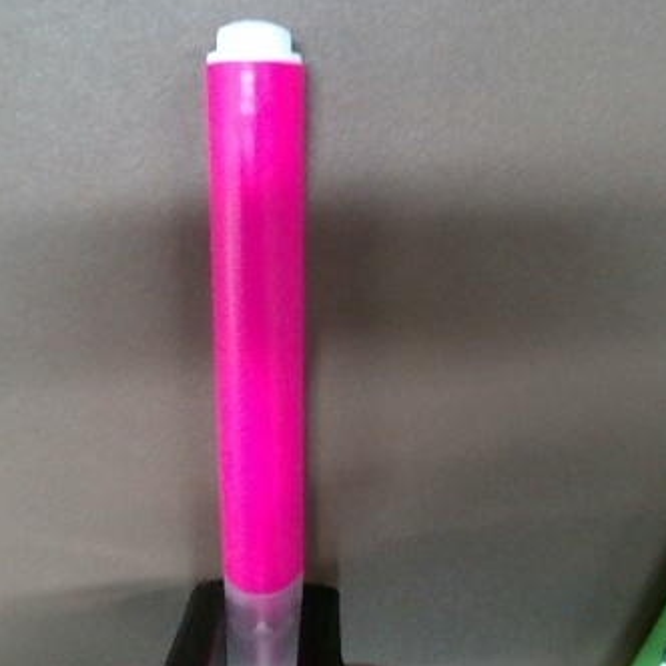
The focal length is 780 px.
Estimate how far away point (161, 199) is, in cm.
13.5
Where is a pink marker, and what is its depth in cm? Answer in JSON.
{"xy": [253, 67], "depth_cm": 11.6}
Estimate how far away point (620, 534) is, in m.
0.154
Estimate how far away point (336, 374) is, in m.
0.144
